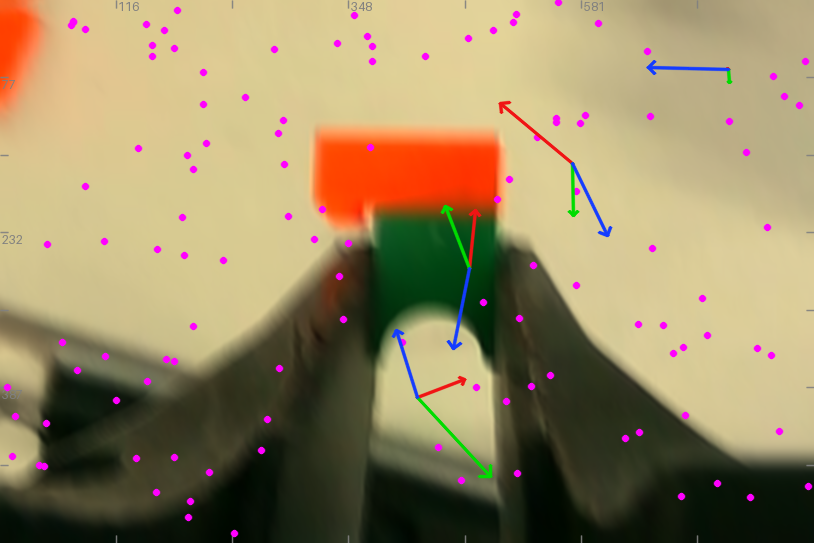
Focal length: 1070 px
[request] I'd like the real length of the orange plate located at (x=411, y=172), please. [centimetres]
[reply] It comes to about 2.4 cm.
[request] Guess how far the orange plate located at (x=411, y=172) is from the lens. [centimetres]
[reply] I'd say 14.0 cm.
